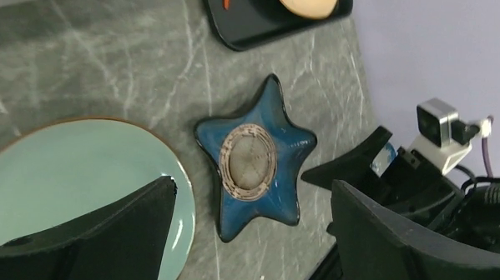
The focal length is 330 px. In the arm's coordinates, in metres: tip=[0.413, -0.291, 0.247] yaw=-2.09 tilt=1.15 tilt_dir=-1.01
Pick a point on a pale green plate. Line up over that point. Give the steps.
Pale green plate: at (71, 167)
Spot straight below the gripper: (97, 173)
Gap right in the image ~ -0.021 m
Gap up in the image ~ 0.005 m
Image right, in the arm's axes = (cos(yaw), sin(yaw)) = (cos(-2.09), sin(-2.09)) = (-0.496, -0.868)
Image up, in the arm's axes = (-sin(yaw), cos(yaw)) = (0.868, -0.496)
Move = gap right * image right + gap up * image up = -0.021 * (-0.496, -0.868) + 0.005 * (0.868, -0.496) = (0.015, 0.016) m
New position = tip + move = (0.413, -0.291) + (0.015, 0.016) = (0.428, -0.275) m
Distance to move = sqrt(0.015**2 + 0.016**2) = 0.022 m
Lined up before the move (within 0.02 m)? 0.022 >= 0.02, so no
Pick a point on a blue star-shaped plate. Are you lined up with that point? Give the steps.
Blue star-shaped plate: at (286, 144)
Spot straight below the gripper: (97, 173)
Gap right in the image ~ 0.269 m
Gap up in the image ~ 0.040 m
Image right, in the arm's axes = (cos(yaw), sin(yaw)) = (cos(-2.09), sin(-2.09)) = (-0.496, -0.868)
Image up, in the arm's axes = (-sin(yaw), cos(yaw)) = (0.868, -0.496)
Move = gap right * image right + gap up * image up = 0.269 * (-0.496, -0.868) + 0.040 * (0.868, -0.496) = (-0.099, -0.253) m
New position = tip + move = (0.413, -0.291) + (-0.099, -0.253) = (0.314, -0.544) m
Distance to move = sqrt((-0.099)**2 + (-0.253)**2) = 0.272 m
Lined up (within 0.02 m)? 0.272 >= 0.02, so no
